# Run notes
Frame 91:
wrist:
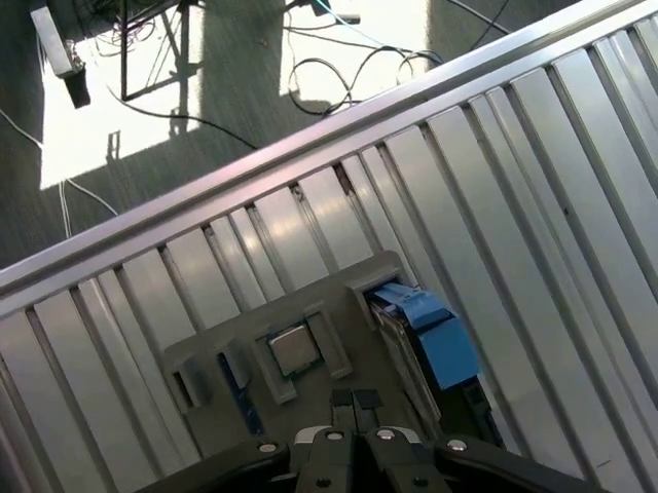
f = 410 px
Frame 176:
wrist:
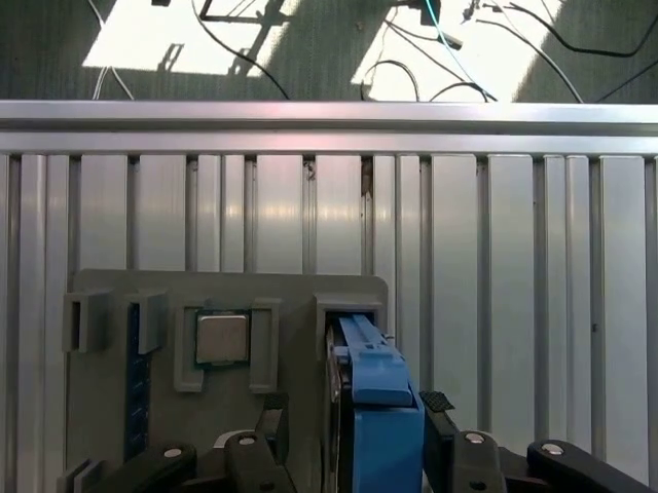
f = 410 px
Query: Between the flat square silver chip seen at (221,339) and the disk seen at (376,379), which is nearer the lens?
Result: the disk
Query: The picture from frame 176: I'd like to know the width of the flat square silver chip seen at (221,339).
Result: approximately 32 mm
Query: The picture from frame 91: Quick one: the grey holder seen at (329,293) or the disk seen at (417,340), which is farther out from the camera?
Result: the grey holder
